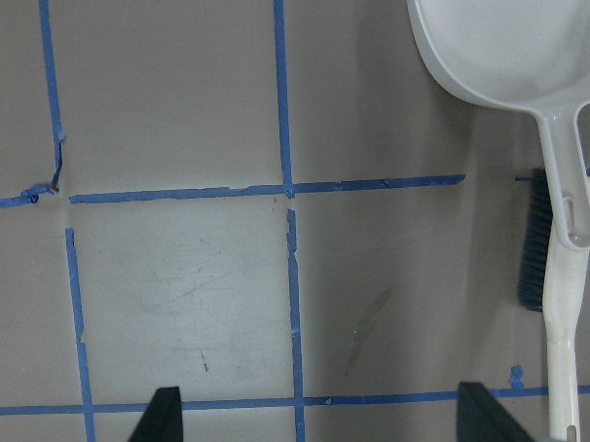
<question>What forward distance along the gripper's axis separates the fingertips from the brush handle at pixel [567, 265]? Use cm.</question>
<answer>26.9 centimetres</answer>
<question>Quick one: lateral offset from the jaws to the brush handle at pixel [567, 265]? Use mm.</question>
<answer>right: 256 millimetres</answer>
